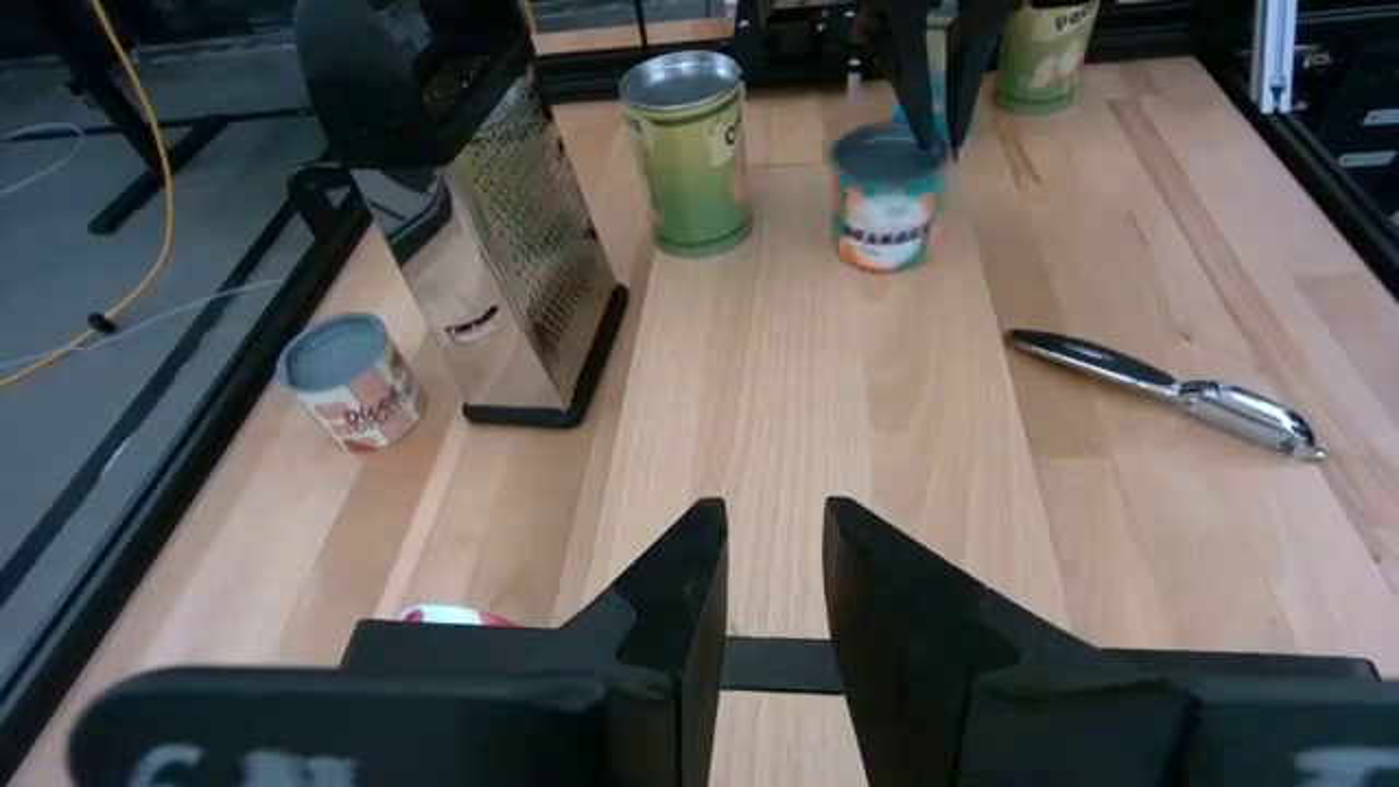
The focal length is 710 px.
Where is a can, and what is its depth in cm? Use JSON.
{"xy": [683, 90], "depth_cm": 38.8}
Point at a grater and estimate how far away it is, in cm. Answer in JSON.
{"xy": [429, 106], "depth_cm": 28.8}
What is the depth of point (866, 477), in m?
0.324
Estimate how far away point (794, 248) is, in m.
0.440
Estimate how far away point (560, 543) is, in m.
0.372
